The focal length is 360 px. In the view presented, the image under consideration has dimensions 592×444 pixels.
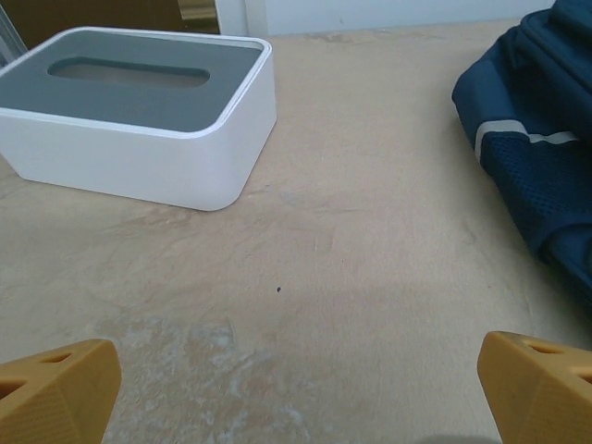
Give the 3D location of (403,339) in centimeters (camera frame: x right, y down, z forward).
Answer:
(5.4, 5.8, 17.5)

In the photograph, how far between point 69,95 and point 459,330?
0.880ft

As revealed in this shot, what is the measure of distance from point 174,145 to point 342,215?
0.356 feet

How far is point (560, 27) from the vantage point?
9.24 inches

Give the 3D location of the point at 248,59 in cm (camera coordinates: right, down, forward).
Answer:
(-3.0, -11.0, 24.7)

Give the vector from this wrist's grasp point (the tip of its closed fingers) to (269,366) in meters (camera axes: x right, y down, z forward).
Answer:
(-0.011, 0.035, 0.076)

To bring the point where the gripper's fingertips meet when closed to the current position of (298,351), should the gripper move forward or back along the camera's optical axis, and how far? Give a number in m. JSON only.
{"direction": "forward", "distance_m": 0.080}

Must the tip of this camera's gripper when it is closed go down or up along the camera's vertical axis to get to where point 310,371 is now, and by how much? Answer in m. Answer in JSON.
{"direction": "down", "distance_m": 0.036}

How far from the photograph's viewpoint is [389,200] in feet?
0.77

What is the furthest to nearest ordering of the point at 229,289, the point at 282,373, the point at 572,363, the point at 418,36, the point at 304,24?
1. the point at 304,24
2. the point at 418,36
3. the point at 229,289
4. the point at 282,373
5. the point at 572,363

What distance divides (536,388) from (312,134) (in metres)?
0.24

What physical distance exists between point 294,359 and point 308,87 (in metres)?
0.25

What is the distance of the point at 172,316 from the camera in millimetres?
188

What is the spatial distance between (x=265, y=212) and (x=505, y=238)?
146 millimetres

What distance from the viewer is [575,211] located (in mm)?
173

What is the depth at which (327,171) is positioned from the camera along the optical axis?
10.08 inches

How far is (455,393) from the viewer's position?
158 millimetres

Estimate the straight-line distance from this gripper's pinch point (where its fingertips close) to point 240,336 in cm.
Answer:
9.4

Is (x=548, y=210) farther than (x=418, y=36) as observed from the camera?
No

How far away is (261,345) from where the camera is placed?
176 mm

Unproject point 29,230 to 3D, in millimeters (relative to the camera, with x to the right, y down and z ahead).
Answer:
(-171, 7, 232)

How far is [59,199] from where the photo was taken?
0.25 meters

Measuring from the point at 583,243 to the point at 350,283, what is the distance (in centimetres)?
11.1

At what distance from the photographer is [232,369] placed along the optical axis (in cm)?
16.9

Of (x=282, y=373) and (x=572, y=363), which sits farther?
(x=282, y=373)

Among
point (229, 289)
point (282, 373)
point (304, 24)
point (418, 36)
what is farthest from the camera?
point (304, 24)

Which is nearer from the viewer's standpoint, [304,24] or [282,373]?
[282,373]
